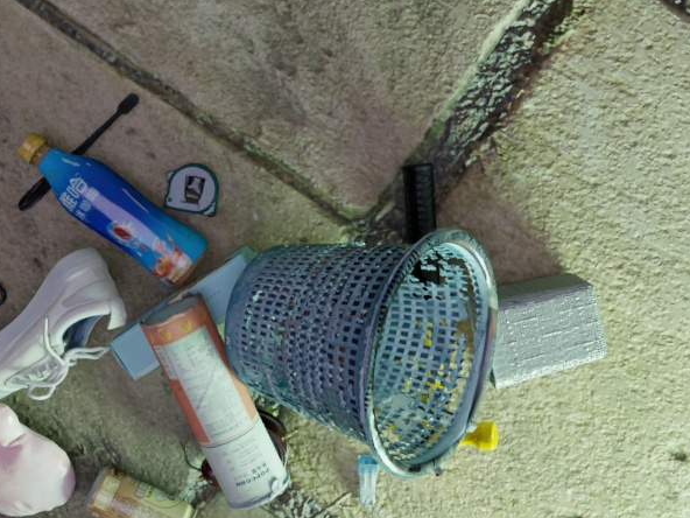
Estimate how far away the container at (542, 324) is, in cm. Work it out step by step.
Opposite edges: (493, 346), (607, 346)
Physical span parallel to the image plane ≈ 11.5 cm
Apparent span = 607 - 493 = 114 px
Focal length ≈ 1070 px
Depth = focal length · physical span / apparent span = 1070 · 11.5 / 114 = 107.9 cm
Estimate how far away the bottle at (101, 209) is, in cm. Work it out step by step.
Opposite edges: (23, 141), (195, 267)
Physical span parallel to the image plane ≈ 22.2 cm
Apparent span = √((195 - 23)² + (267 - 141)²) = 213 px
Depth = focal length · physical span / apparent span = 1070 · 22.2 / 213 = 111.5 cm
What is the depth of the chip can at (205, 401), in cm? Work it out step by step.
Opposite edges: (167, 303), (267, 502)
Physical span parallel to the image plane ≈ 22.3 cm
Apparent span = √((267 - 167)² + (502 - 303)²) = 223 px
Depth = focal length · physical span / apparent span = 1070 · 22.3 / 223 = 107.0 cm
